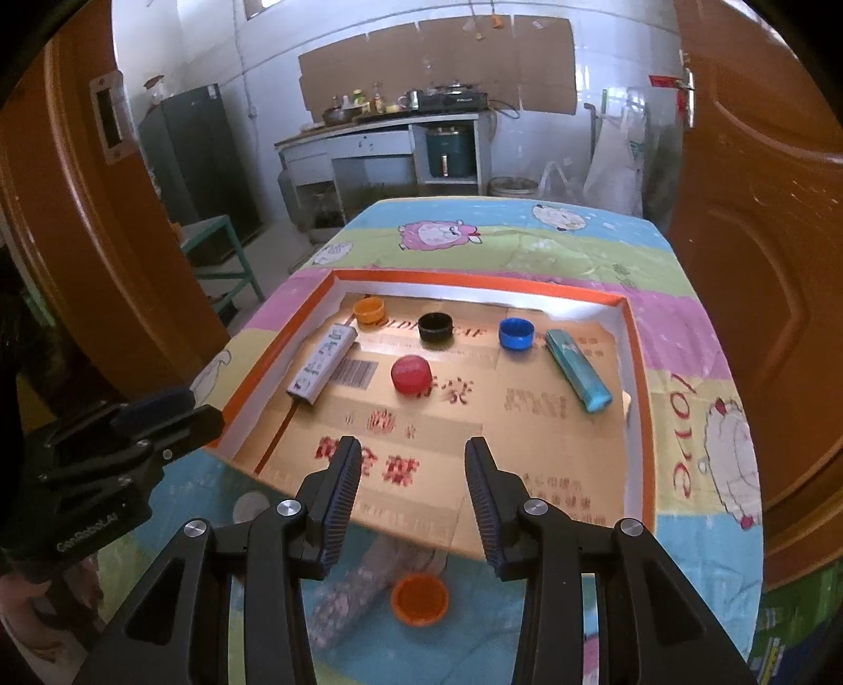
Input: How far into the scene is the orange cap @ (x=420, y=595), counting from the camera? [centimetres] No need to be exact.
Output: 14 centimetres
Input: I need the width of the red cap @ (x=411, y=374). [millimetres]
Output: 29 millimetres
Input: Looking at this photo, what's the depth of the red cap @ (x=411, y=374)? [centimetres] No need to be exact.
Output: 24 centimetres
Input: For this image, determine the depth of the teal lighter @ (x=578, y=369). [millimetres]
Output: 216 millimetres
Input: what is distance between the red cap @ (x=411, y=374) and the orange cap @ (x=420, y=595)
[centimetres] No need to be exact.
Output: 15 centimetres
